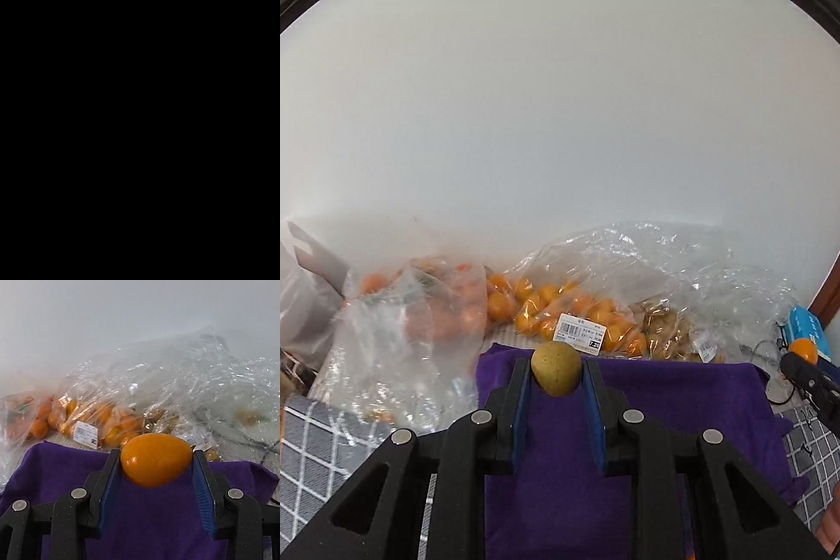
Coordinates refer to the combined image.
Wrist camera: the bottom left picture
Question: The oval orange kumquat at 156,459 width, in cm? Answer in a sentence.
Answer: The oval orange kumquat at 156,459 measures 4 cm across.

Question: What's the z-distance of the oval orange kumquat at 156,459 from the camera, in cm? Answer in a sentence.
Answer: The camera is separated from the oval orange kumquat at 156,459 by 10 cm.

